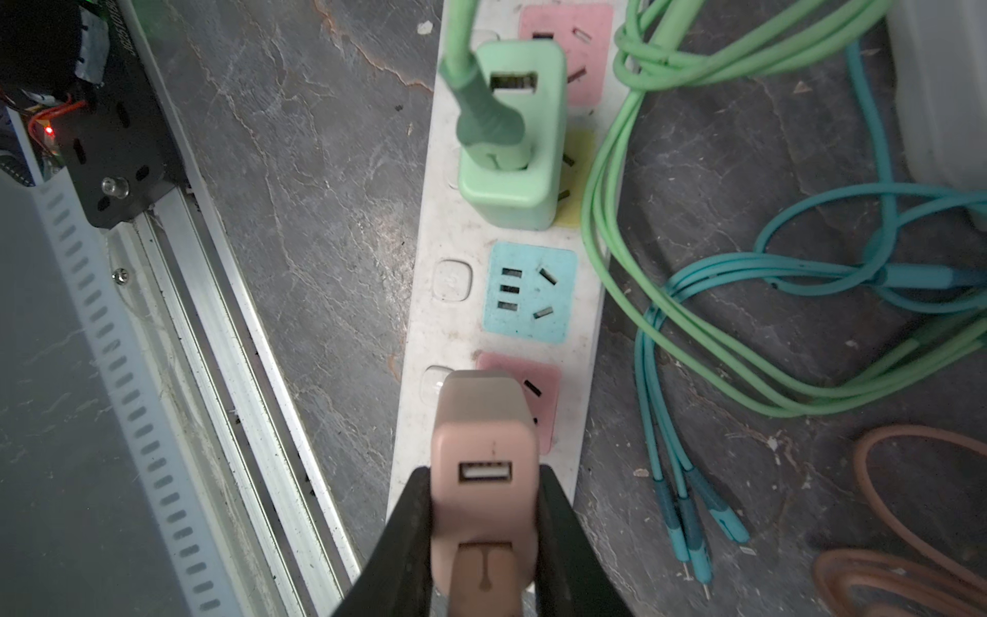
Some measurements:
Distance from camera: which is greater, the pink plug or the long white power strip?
The long white power strip.
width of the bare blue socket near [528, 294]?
34 mm.
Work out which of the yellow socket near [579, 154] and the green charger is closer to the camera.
The green charger.
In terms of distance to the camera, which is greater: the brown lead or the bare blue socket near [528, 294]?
The bare blue socket.
